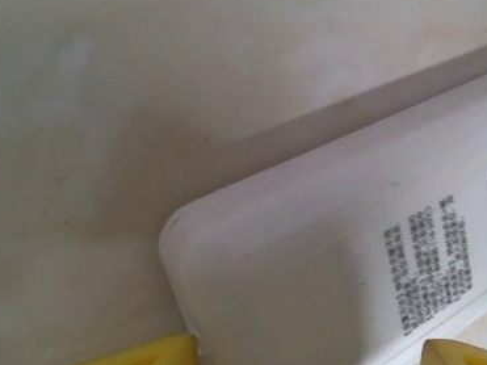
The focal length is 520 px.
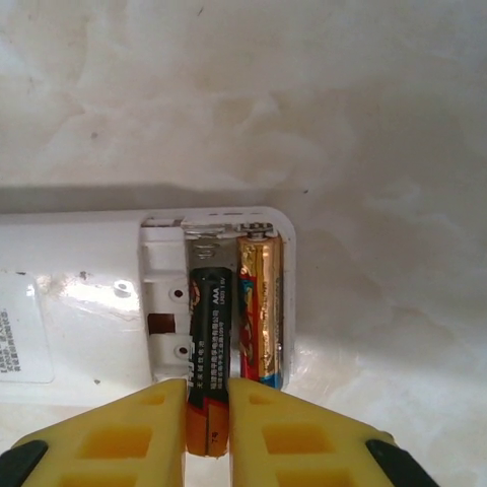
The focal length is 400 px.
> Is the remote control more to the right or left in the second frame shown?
left
